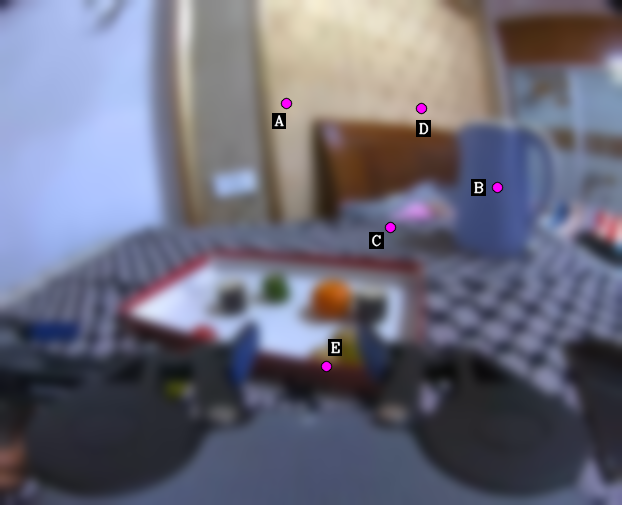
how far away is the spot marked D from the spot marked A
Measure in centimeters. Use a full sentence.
The straight-line distance between the spot marked A and the spot marked D is 97.2 centimetres.
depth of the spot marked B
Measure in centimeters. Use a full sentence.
The depth of the spot marked B is 38.8 centimetres.
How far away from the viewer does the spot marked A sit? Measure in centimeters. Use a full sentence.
From where the picture was taken, the spot marked A is about 116.8 centimetres away.
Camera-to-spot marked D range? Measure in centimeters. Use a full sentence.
The distance from the camera to the spot marked D is 159.6 centimetres.
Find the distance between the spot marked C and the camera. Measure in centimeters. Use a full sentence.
The spot marked C sits 60.4 centimetres from the camera.
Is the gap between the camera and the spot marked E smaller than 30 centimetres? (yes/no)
yes
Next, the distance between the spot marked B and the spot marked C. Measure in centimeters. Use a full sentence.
The spot marked C lies at a distance from the spot marked B of about 25.7 centimetres.
